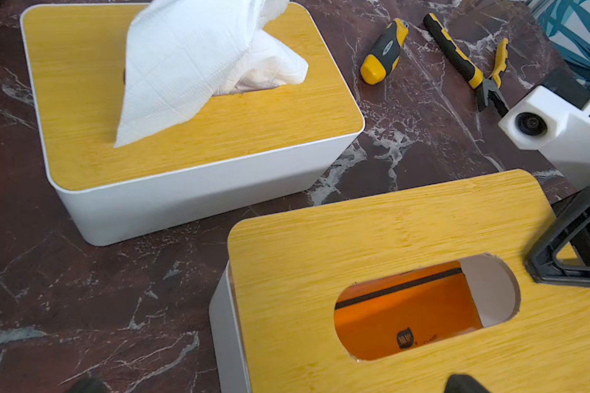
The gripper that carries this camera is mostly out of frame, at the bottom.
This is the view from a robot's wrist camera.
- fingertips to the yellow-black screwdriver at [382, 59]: 132 millimeters to the right / 25 millimeters up / 388 millimeters forward
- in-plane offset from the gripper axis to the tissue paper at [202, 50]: 33 millimeters to the left / 67 millimeters up
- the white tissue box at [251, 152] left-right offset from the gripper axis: 14 millimeters to the left
